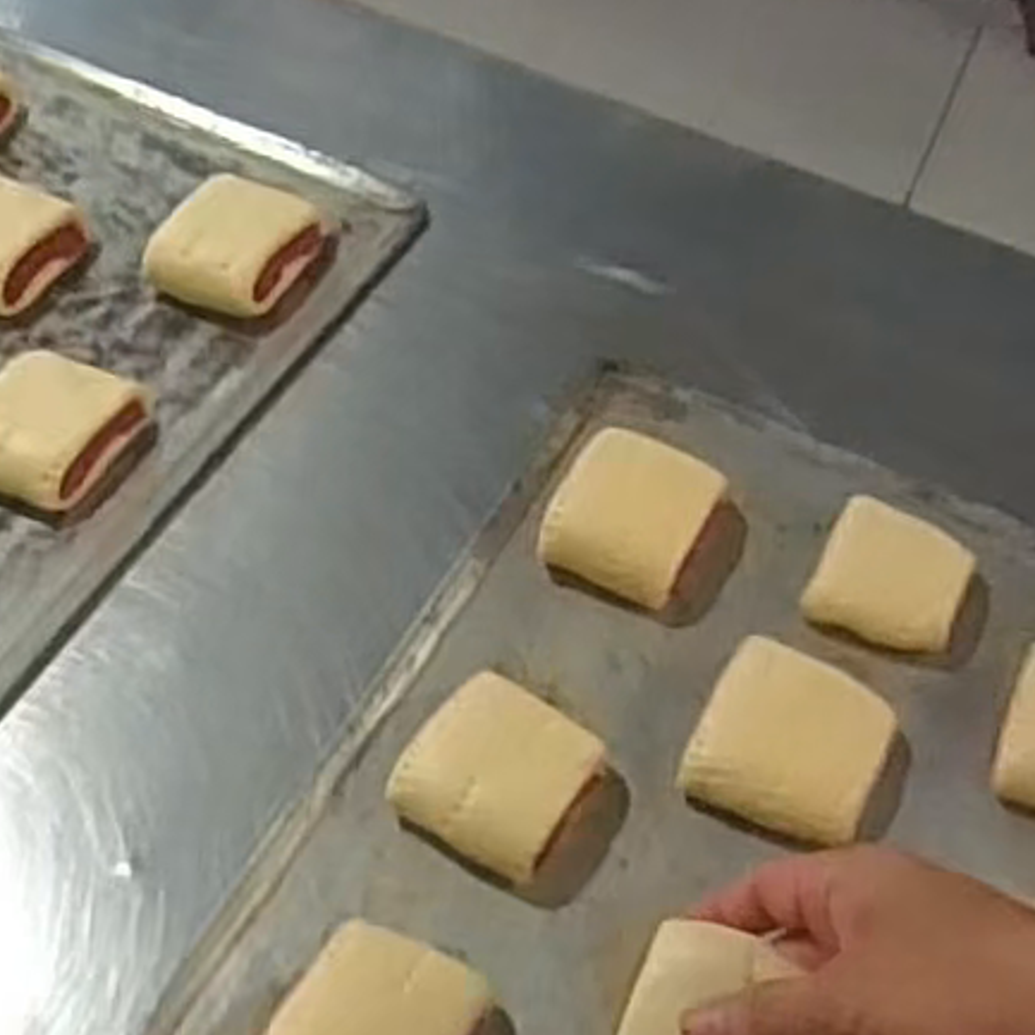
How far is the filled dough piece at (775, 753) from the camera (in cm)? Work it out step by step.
Edges: (703, 708), (879, 783)
Real span ≈ 7.8 cm
Apparent span = √((879 − 703)² + (783 − 708)²) = 191 px
Focal length ≈ 1600 px
Depth = focal length × real span / apparent span = 1600 × 7.8 / 191 = 65.3 cm
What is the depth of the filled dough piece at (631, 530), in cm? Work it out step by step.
Edges: (666, 442), (591, 586)
Real span ≈ 7.2 cm
Apparent span = √((666 − 591)² + (586 − 442)²) = 162 px
Depth = focal length × real span / apparent span = 1600 × 7.2 / 162 = 71.1 cm
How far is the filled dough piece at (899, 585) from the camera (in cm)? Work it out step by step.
Edges: (822, 549), (961, 611)
Real span ≈ 6.8 cm
Apparent span = √((961 − 822)² + (611 − 549)²) = 152 px
Depth = focal length × real span / apparent span = 1600 × 6.8 / 152 = 71.6 cm
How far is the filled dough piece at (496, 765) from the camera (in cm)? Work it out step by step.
Edges: (543, 699), (444, 848)
Real span ≈ 7.1 cm
Apparent span = √((543 − 444)² + (848 − 699)²) = 179 px
Depth = focal length × real span / apparent span = 1600 × 7.1 / 179 = 63.5 cm
